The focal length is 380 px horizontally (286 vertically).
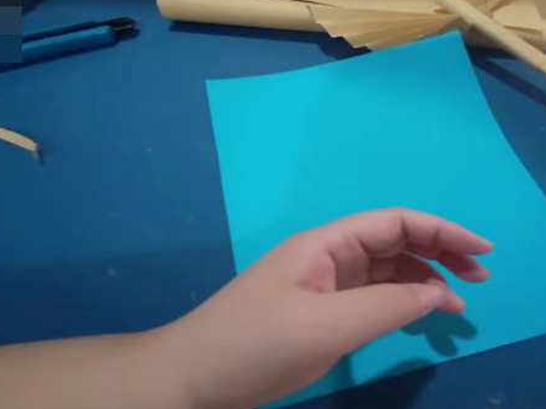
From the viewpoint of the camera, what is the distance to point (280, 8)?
0.337 m

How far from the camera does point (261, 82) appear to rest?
312 millimetres

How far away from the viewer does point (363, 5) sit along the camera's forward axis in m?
0.328

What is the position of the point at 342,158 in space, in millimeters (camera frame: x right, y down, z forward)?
(47, -41, 256)

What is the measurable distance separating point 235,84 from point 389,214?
0.225 meters

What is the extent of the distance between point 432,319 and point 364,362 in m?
0.045

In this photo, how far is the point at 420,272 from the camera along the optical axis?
17.5 centimetres

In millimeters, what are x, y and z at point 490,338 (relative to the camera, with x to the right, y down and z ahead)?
(115, 97, 187)

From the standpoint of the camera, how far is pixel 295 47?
0.345m

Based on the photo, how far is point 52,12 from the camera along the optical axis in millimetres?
405

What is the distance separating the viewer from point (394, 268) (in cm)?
18.1

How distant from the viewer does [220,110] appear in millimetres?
308

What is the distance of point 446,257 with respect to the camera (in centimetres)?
16.4

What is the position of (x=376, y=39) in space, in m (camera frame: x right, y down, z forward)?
(0.084, -0.181, 0.302)
